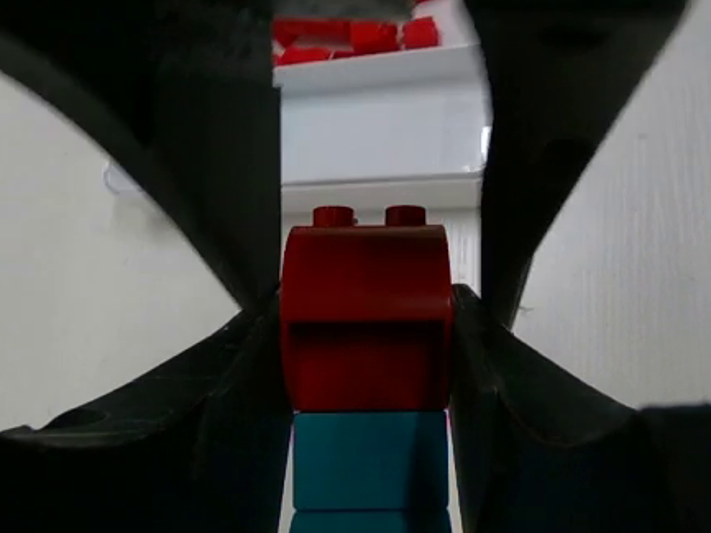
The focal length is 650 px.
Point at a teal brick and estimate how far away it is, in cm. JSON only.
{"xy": [358, 460], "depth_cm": 12.9}
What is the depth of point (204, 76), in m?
0.139
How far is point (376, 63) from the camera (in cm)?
39.8
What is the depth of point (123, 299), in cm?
43.8
